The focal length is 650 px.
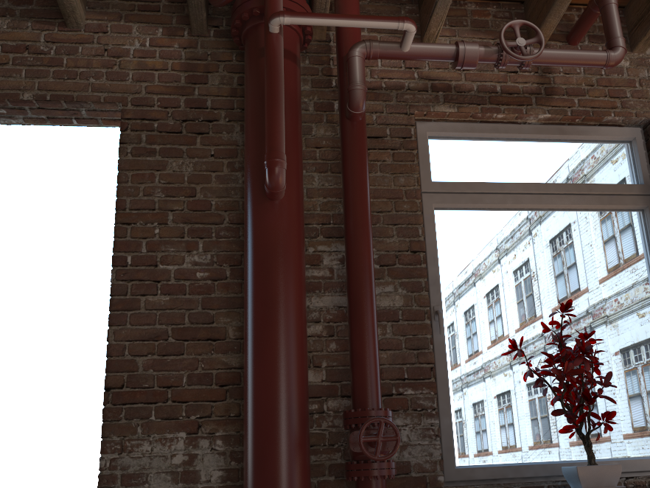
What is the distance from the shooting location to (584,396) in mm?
2586

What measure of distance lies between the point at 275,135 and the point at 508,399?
158 cm

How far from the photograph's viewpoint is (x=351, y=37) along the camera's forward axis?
3115 mm

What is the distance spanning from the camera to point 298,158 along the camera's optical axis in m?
2.86

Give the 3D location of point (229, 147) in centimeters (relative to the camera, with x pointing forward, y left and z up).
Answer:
(314, 45, 46)

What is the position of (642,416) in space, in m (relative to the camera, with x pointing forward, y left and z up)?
(2.95, -1.50, -0.81)

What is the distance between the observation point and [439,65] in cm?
341

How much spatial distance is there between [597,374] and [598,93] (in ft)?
4.88

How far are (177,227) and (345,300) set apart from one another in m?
0.82

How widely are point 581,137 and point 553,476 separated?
1.76 m

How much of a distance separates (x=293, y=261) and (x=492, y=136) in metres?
1.39

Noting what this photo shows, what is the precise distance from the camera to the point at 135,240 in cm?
294

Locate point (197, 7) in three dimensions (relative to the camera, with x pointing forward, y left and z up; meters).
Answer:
(3.17, 0.60, 1.11)

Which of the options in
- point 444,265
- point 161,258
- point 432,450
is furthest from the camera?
point 444,265

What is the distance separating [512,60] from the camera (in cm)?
300

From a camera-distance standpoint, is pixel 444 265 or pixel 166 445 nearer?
pixel 166 445

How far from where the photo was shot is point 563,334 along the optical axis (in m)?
3.06

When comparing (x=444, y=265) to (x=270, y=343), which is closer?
(x=270, y=343)

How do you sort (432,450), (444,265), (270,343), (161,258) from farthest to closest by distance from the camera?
(444,265)
(161,258)
(432,450)
(270,343)

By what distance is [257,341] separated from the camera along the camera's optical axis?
2.53m

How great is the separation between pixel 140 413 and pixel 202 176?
43.3 inches

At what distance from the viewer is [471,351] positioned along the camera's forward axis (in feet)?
9.80

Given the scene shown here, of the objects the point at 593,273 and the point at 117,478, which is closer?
the point at 117,478
